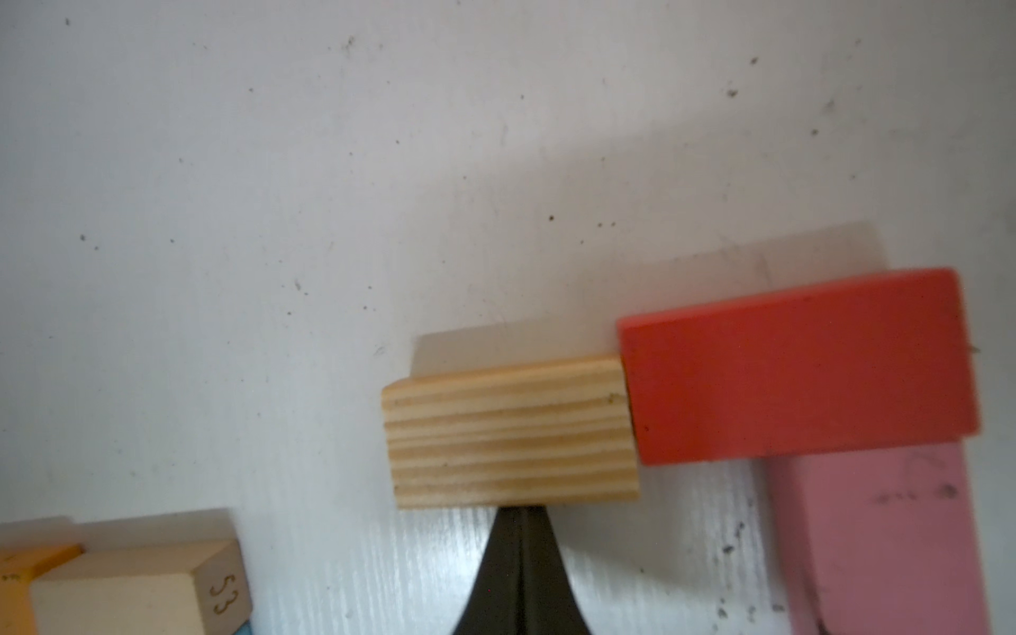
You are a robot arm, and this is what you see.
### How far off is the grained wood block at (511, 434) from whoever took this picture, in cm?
8.8 centimeters

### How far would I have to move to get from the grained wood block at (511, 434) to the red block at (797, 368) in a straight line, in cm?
6.5 centimeters

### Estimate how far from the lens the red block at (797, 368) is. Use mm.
78 millimeters

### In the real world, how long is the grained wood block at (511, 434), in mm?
63 millimeters

